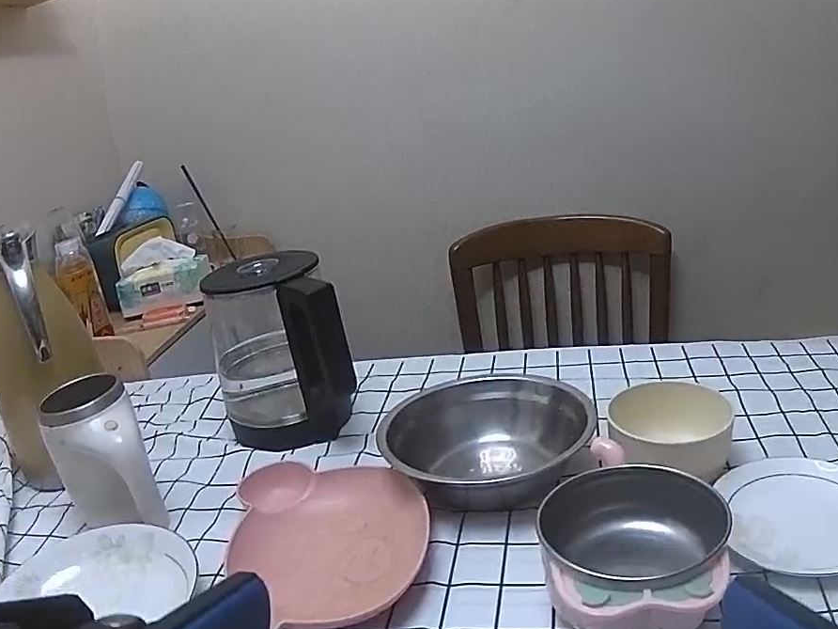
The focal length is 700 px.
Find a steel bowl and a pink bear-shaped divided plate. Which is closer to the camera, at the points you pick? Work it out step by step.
Steel bowl: pixel (484, 444), depth ≈ 66.8 cm
Pink bear-shaped divided plate: pixel (337, 542), depth ≈ 55.6 cm
Comparison: 55.6 < 66.8
Answer: pink bear-shaped divided plate
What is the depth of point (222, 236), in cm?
138.4
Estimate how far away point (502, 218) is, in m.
1.414
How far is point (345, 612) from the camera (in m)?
0.480
